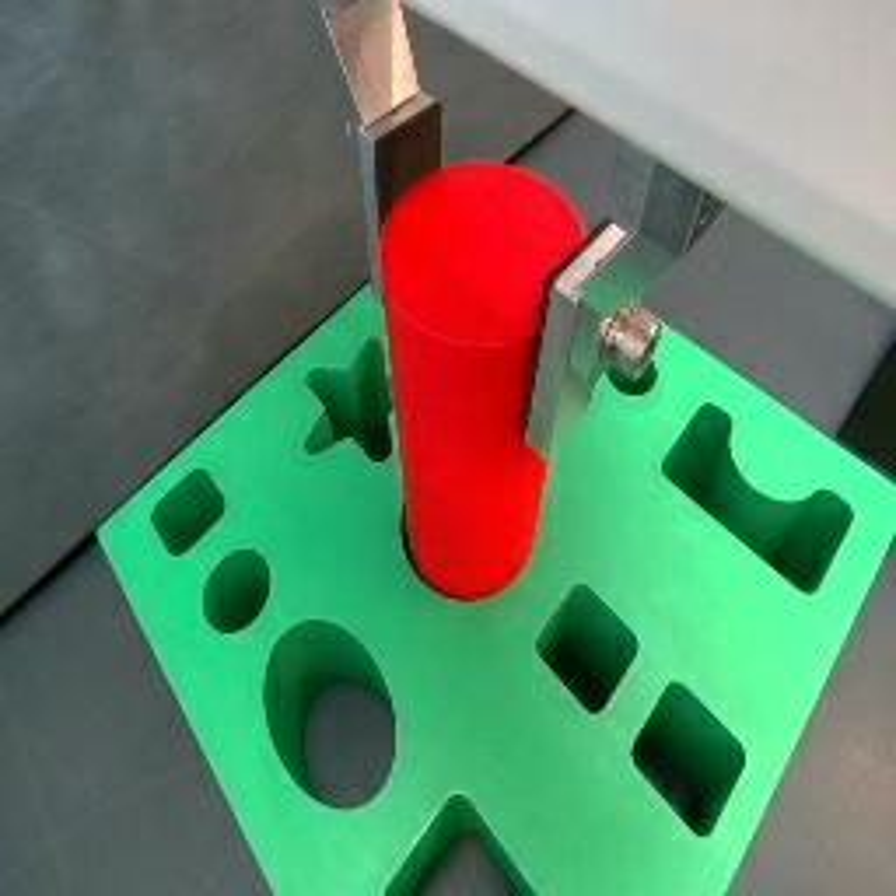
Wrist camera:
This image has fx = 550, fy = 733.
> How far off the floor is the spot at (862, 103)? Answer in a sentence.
Its height is 19.8 cm.
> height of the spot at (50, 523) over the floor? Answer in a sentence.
Its height is 1.9 cm.
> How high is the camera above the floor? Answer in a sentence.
It's 23.0 cm up.
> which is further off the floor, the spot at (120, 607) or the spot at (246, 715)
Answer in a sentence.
It's the spot at (246, 715).
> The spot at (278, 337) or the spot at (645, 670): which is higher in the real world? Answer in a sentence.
It's the spot at (645, 670).
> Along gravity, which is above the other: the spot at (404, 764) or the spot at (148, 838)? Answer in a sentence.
The spot at (404, 764) is higher.
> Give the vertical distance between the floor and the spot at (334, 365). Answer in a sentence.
Its height is 5.0 cm.
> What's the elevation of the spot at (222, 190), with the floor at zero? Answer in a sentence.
Its height is 6.7 cm.
